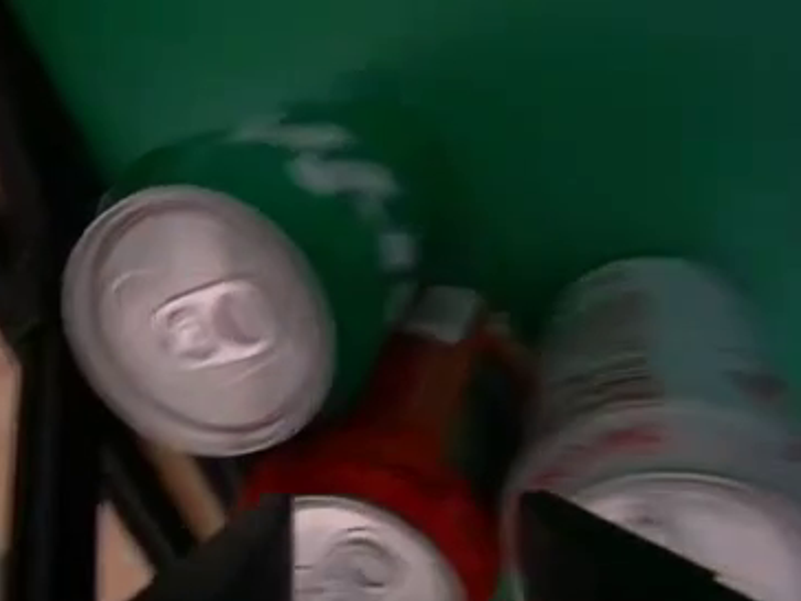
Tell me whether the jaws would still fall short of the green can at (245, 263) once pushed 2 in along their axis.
No

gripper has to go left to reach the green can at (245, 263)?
Yes

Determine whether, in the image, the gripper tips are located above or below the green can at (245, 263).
Below

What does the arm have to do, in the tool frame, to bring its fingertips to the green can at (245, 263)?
Left by 1.0 in, up by 1.4 in, forward by 1.1 in

